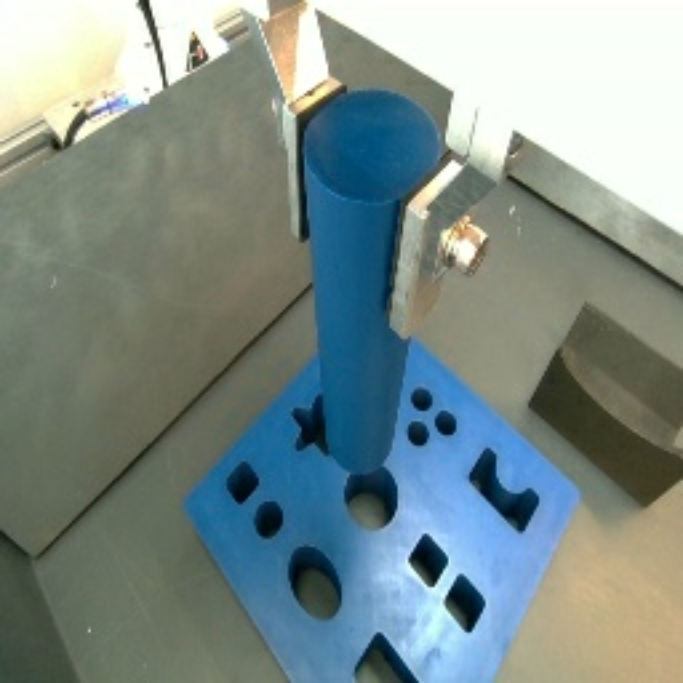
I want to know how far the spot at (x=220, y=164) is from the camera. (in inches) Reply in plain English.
Along the camera's viewing axis, the spot at (x=220, y=164) is 17.4 in out.

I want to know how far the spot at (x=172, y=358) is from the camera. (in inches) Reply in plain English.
Along the camera's viewing axis, the spot at (x=172, y=358) is 16.5 in out.

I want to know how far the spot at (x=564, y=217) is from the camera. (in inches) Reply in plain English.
Along the camera's viewing axis, the spot at (x=564, y=217) is 22.1 in out.

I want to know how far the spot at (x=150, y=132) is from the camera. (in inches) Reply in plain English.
Along the camera's viewing axis, the spot at (x=150, y=132) is 15.9 in out.

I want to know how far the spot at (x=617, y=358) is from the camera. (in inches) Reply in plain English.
Along the camera's viewing axis, the spot at (x=617, y=358) is 17.1 in out.

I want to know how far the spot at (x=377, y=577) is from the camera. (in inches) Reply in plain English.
Along the camera's viewing axis, the spot at (x=377, y=577) is 12.2 in out.

